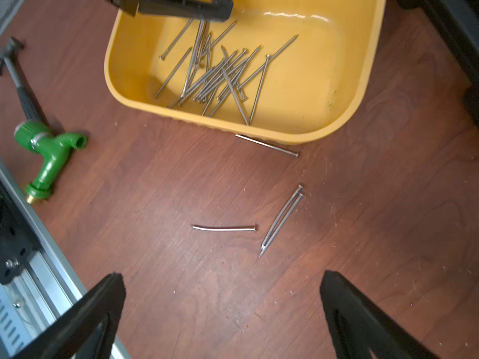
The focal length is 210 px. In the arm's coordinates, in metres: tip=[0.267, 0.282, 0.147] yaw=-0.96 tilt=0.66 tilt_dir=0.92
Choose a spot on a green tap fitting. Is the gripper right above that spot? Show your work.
Green tap fitting: pixel (49, 152)
Spot straight below the gripper: (254, 237)
Offset right in the image ≈ -0.267 m
Offset up in the image ≈ 0.092 m
Image right, in the arm's axes = (cos(yaw), sin(yaw)) = (cos(-0.96), sin(-0.96)) = (0.574, -0.819)
Image up, in the arm's axes = (-sin(yaw), cos(yaw)) = (0.819, 0.574)
Move = offset right × image right + offset up × image up = -0.267 × (0.574, -0.819) + 0.092 × (0.819, 0.574) = (-0.078, 0.271) m
New position = tip + move = (0.267, 0.282) + (-0.078, 0.271) = (0.189, 0.553) m
Distance to move = √((-0.078)² + 0.271²) = 0.282 m
Lined up (within 0.02 m)? 0.282 ≥ 0.02, so no
